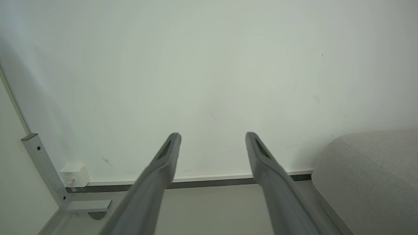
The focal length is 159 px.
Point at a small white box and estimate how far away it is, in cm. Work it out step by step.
Location: (74, 174)
Endpoints: (70, 162), (80, 187)
Apparent size = √((80 − 70)² + (187 − 162)²) = 27 px
Real size ≈ 11.3 cm
Depth = focal length × real size / apparent size = 159 × 11.3 / 27 = 66.5 cm
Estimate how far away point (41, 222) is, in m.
0.494
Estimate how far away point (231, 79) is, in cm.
58.8
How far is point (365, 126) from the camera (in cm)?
71.0
